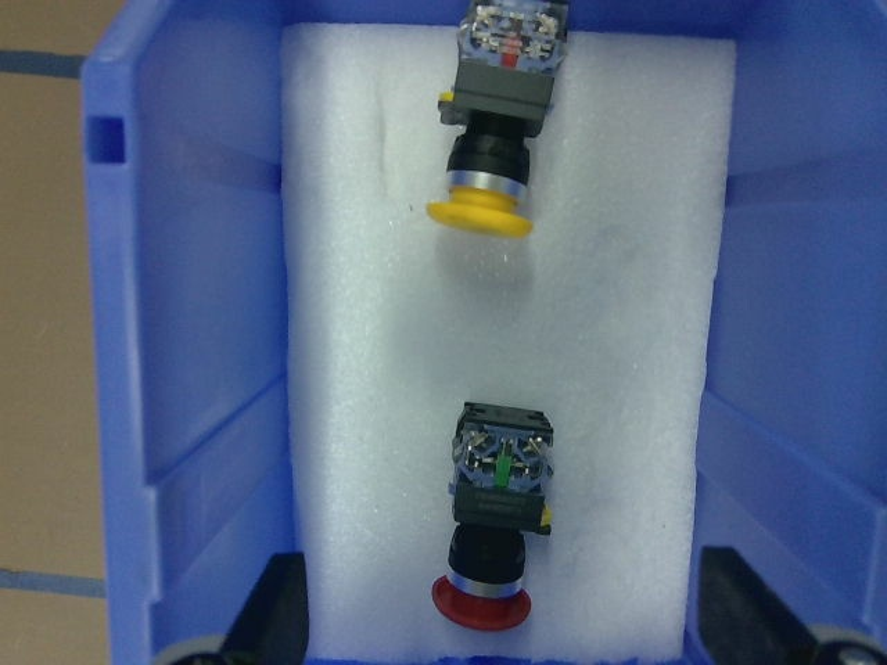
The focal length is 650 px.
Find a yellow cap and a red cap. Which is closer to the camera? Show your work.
Yellow cap: pixel (481, 211), depth ≈ 23.0 cm
Red cap: pixel (476, 613), depth ≈ 26.1 cm
Depths: 23.0 < 26.1
Closer: yellow cap
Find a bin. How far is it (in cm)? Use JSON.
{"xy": [183, 75], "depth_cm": 18.4}
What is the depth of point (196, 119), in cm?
19.3
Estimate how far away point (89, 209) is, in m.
0.16
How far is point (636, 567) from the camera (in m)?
0.28
